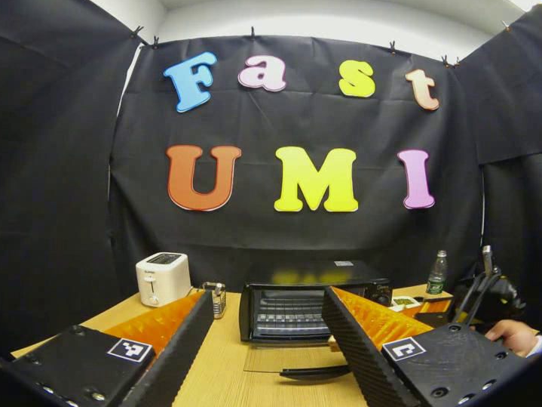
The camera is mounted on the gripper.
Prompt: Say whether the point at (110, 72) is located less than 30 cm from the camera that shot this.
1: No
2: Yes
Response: 1

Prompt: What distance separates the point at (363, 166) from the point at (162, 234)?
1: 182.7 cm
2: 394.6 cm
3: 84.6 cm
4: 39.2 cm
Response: 3

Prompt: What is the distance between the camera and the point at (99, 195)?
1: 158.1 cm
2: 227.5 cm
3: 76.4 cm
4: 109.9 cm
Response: 3

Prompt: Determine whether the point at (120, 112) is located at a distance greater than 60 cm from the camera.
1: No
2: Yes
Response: 2

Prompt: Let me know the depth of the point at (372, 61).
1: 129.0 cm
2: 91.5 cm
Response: 2

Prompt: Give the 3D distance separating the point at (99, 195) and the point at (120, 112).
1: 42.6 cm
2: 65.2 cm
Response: 1

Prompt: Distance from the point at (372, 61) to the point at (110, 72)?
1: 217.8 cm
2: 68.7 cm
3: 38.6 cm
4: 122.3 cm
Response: 4

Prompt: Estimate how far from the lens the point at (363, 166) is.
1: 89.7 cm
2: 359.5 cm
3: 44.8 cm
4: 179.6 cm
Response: 1

